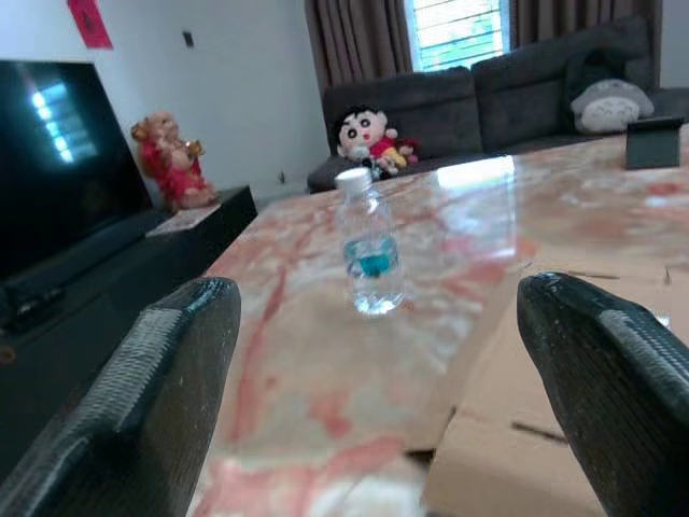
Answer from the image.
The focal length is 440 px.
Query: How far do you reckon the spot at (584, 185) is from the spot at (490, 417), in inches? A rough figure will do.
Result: I get 19 in.
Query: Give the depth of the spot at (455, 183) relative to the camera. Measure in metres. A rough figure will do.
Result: It's about 0.80 m away.
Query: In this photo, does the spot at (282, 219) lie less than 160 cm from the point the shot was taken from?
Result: yes
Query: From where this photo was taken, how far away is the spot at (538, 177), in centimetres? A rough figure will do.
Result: Depth: 72 cm.
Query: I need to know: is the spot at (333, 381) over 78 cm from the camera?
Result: no
